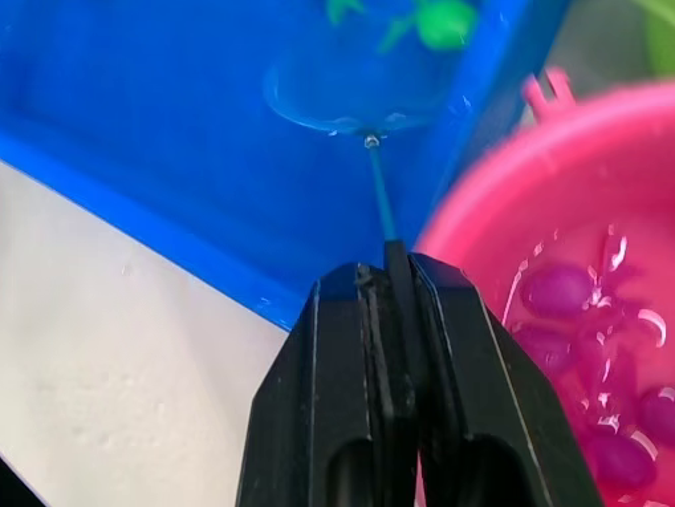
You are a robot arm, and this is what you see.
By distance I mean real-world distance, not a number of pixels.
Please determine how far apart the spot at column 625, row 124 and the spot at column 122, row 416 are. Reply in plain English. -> Roughly 26.7 cm.
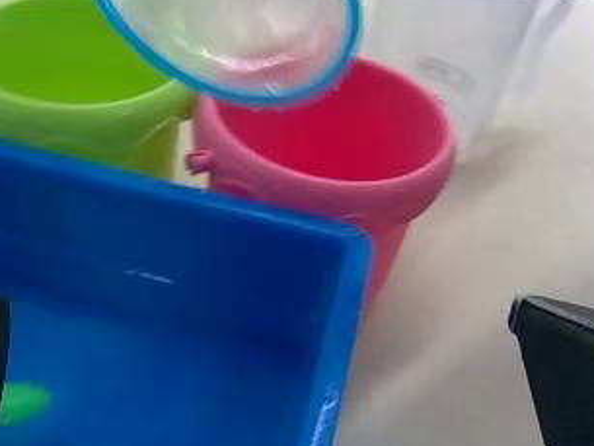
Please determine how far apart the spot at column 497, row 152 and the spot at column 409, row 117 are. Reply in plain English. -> Roughly 16.6 cm.
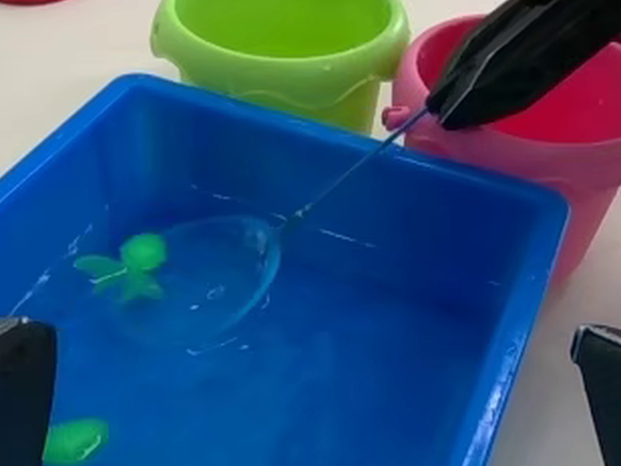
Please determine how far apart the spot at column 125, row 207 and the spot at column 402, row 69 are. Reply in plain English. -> Roughly 13.3 cm.
